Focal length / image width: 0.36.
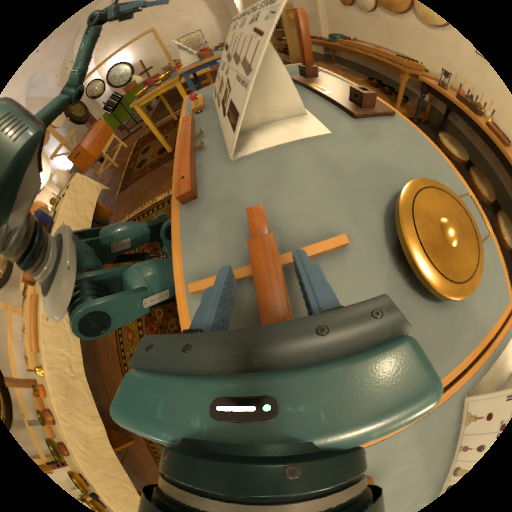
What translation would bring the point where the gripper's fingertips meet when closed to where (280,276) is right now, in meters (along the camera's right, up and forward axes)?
(0.016, -0.009, 0.012)

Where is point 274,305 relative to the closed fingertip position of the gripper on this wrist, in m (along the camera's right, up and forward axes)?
(0.010, -0.034, 0.005)

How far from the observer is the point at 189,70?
3.019 feet

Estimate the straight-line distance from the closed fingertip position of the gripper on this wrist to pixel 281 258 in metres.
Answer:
0.052

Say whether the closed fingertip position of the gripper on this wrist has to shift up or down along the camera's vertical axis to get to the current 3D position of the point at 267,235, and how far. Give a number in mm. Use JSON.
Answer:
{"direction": "up", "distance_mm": 30}

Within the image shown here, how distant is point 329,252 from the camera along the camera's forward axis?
20.1cm

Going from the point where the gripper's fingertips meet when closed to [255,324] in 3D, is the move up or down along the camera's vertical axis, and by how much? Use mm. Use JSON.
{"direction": "down", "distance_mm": 66}

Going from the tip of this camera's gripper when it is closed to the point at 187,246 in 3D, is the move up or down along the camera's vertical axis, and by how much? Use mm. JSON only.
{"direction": "up", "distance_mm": 24}

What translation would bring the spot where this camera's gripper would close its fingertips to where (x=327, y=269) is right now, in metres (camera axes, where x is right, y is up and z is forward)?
(0.074, -0.005, 0.043)

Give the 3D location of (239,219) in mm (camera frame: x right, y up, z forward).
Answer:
(-22, 49, 242)

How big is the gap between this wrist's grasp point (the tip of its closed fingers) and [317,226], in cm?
10.4

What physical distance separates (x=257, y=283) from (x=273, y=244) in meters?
0.041

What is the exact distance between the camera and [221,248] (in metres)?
0.234

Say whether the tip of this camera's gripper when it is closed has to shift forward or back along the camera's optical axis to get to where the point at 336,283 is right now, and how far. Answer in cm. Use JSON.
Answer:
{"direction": "forward", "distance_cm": 3.5}

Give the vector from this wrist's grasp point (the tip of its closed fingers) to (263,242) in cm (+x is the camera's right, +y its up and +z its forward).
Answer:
(0.1, 2.3, 2.7)

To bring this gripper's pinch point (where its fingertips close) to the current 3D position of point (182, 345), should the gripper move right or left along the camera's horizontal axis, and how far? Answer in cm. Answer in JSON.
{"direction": "left", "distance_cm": 3.6}

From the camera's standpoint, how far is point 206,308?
10.3cm

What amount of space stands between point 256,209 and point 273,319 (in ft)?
0.386

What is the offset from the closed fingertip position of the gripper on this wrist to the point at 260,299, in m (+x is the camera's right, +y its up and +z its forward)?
(-0.002, -0.029, 0.010)

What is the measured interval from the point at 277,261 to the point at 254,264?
2.2 cm
